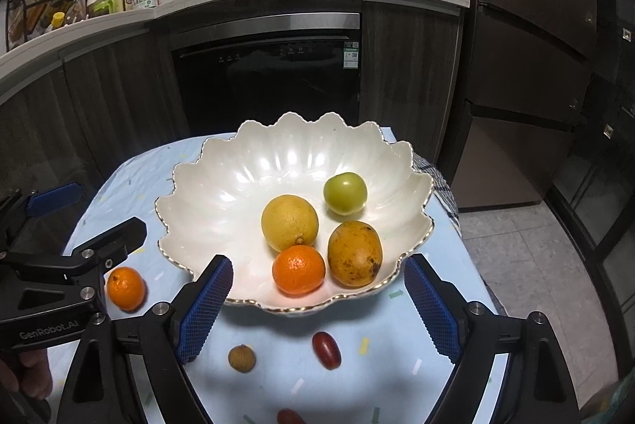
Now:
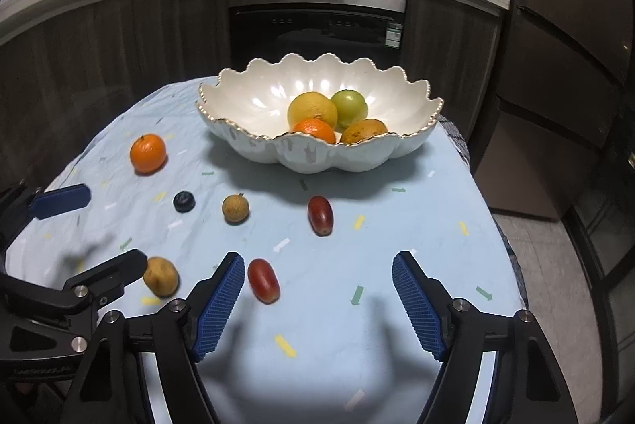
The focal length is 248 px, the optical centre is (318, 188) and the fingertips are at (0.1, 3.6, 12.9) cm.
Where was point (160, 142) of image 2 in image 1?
[134, 276]
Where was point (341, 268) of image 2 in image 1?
[357, 397]
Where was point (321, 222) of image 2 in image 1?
[330, 362]
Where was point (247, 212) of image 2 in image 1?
[254, 360]
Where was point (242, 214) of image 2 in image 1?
[251, 365]
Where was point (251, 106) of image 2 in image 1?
[217, 203]
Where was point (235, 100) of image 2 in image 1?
[198, 202]
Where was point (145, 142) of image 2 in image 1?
[120, 281]
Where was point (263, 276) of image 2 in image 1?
[293, 423]
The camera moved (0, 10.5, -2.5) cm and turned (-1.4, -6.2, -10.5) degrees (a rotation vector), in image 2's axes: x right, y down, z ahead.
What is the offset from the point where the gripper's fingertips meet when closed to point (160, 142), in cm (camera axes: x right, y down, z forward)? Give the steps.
Same point in image 1: (134, 276)
Lens distortion: too large to triangulate
Estimated depth ≈ 23.5 cm
Right of the camera ≈ -17.9 cm
Down from the camera ≈ -5.2 cm
From the fingertips = (right, down, depth) - fingertips = (-17.9, -5.2, 23.5) - (0.1, 3.6, 12.9) = (-18.0, -8.8, 10.6) cm
Would the fingertips close on that exact spot? no
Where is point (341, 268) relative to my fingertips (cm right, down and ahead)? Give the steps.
Same point in image 1: (357, 397)
Lens distortion: too large to triangulate
Estimated depth ≈ 16.4 cm
Right of the camera ≈ 1.6 cm
Down from the camera ≈ 5.6 cm
From the fingertips = (right, down, depth) - fingertips = (1.6, 5.6, 16.4) - (0.1, 3.6, 12.9) = (1.5, 2.0, 3.5) cm
Would the fingertips close on that exact spot? no
